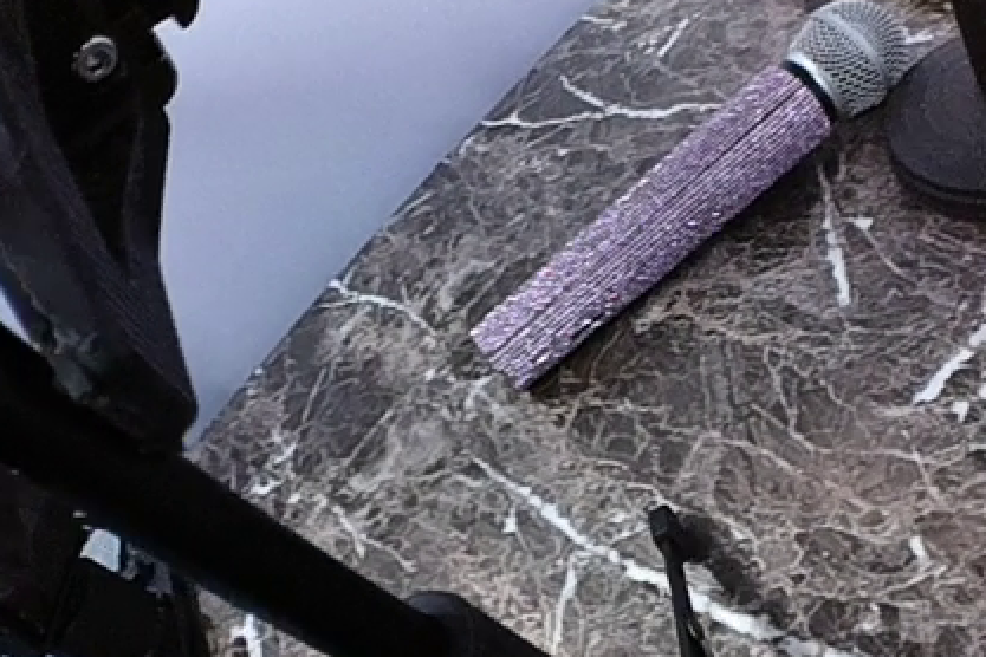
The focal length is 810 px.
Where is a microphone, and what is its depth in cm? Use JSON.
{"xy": [845, 60], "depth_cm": 29.2}
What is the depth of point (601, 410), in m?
0.332
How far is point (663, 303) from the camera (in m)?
0.342
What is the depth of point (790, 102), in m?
0.302
